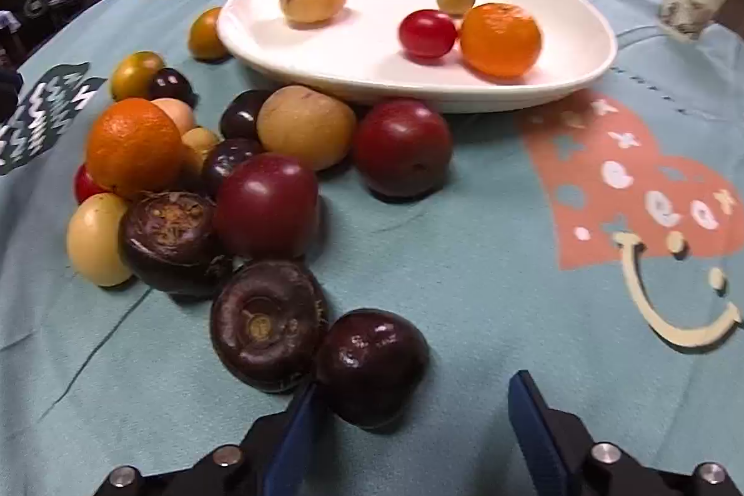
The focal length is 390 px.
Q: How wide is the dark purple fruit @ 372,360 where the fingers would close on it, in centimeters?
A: 3.0 cm.
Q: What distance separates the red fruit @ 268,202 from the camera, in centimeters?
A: 11.4 cm.
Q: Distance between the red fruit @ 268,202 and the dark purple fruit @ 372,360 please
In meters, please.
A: 0.060 m.
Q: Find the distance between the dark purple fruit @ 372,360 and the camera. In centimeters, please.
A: 10.2 cm.
